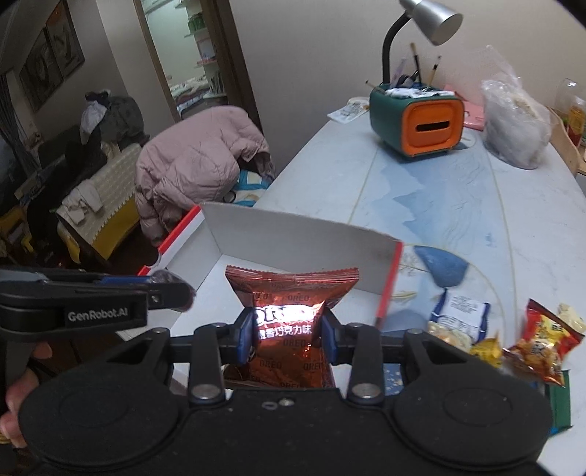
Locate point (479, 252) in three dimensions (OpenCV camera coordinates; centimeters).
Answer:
(30.3, 0.4, 35.3)

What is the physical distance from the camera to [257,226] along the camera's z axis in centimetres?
35.7

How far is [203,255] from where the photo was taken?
0.403 metres

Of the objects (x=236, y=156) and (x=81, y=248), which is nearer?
(x=236, y=156)

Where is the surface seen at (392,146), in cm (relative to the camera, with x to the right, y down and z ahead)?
(23.3, -23.1, 54.8)

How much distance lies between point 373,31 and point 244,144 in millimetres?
664

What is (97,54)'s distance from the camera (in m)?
1.146

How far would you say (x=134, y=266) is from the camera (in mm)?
1490

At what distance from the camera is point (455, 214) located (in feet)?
1.361

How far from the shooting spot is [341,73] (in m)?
0.886

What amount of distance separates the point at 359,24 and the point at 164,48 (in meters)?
3.055

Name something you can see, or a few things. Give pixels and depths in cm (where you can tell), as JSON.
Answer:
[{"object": "pale table", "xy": [439, 190], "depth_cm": 46.1}, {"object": "plastic bag", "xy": [513, 124]}, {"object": "desk lamp", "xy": [428, 18]}, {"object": "brown Oreo packet", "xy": [290, 304], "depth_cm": 14.3}]

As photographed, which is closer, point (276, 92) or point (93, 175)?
point (276, 92)

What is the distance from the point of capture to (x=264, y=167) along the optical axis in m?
1.132

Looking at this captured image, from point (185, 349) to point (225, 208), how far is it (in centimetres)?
29.0

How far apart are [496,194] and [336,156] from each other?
369mm

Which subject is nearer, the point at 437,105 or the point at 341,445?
the point at 341,445

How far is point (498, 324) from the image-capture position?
0.890 ft
